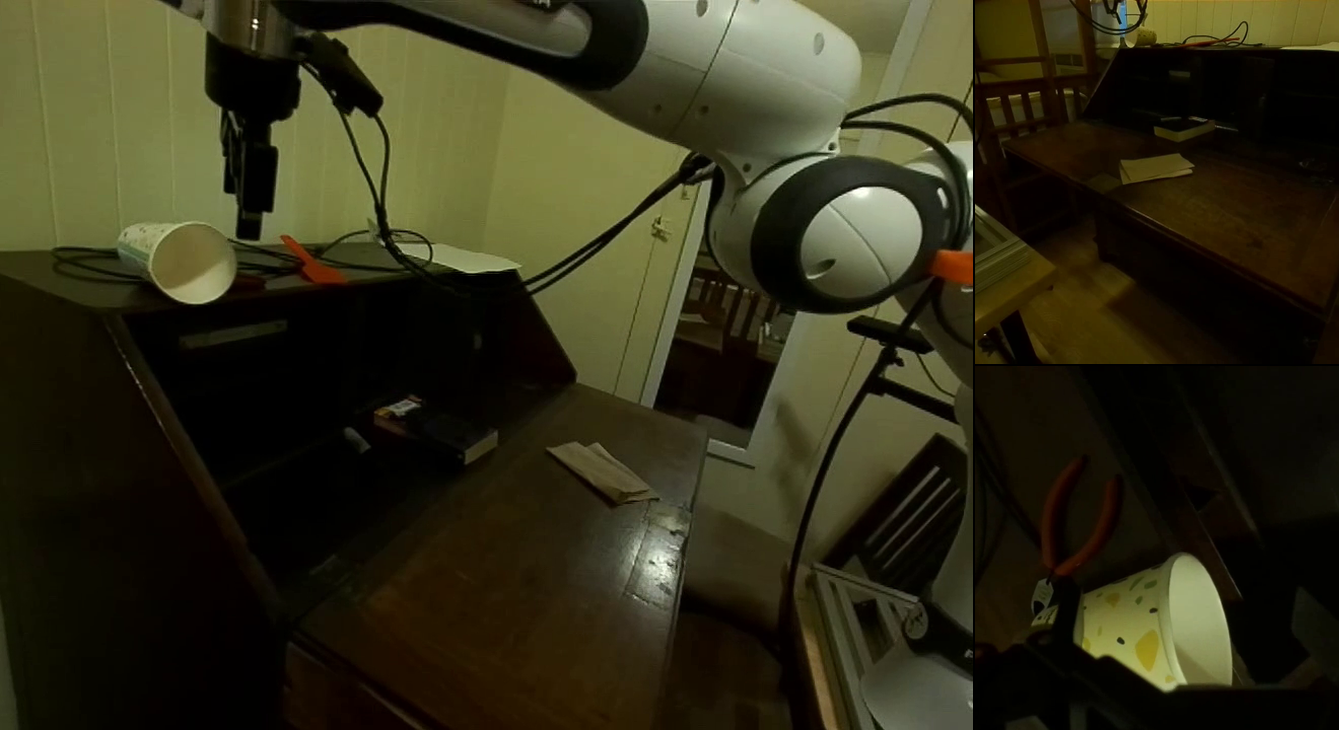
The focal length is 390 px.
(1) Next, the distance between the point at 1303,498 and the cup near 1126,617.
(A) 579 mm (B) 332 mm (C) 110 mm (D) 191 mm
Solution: B
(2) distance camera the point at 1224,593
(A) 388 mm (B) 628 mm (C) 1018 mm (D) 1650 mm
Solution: A
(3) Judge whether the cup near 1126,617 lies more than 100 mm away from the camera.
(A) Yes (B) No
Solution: A
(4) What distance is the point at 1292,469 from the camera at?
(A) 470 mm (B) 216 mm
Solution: A
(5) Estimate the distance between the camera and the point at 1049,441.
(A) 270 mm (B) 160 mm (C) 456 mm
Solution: A
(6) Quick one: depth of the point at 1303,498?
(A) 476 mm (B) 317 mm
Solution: A
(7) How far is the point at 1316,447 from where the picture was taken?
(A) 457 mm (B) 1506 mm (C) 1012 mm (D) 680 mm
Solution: A
